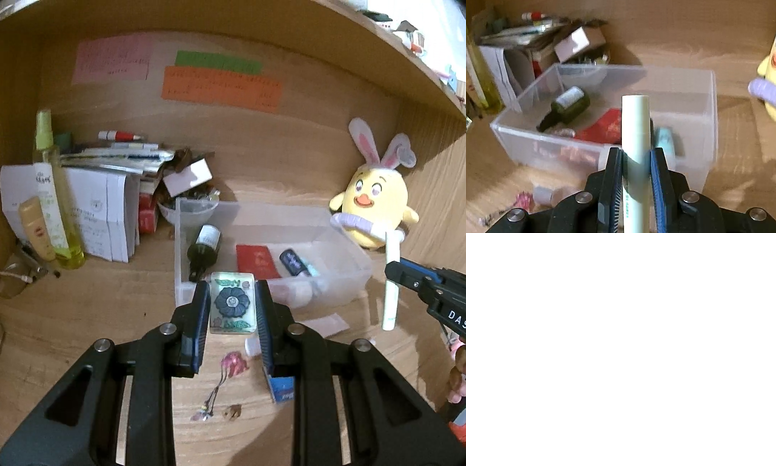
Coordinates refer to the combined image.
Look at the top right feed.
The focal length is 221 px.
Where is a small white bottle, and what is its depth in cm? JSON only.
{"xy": [544, 194], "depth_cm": 21.8}
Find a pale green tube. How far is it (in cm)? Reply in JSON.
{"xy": [635, 160], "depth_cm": 11.3}
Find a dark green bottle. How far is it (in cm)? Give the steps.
Pixel: (568, 108)
Edges: (553, 100), (570, 122)
Span in the image = √((570 − 553)² + (122 − 100)²) = 28 px
True span ≈ 4.1 cm
Depth = focal length × true span ÷ span in the image = 221 × 4.1 ÷ 28 = 32.4 cm
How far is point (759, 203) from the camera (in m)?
0.194
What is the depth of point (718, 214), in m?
0.064
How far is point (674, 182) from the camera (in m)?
0.090
